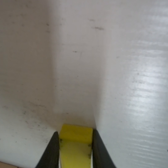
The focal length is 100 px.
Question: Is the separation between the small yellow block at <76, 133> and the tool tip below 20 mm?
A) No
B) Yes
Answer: B)

